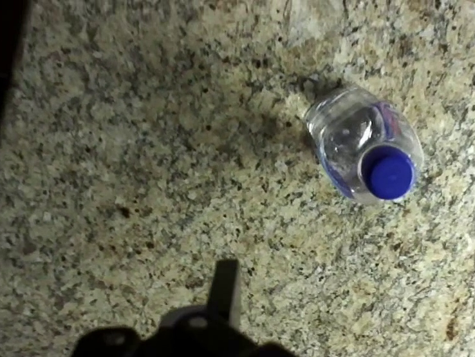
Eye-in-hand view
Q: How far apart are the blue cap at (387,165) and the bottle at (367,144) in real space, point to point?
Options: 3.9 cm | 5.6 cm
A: 3.9 cm
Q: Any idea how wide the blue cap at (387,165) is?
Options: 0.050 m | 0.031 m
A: 0.031 m
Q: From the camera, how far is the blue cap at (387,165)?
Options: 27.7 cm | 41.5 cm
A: 27.7 cm
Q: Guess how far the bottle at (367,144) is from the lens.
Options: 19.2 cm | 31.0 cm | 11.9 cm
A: 31.0 cm
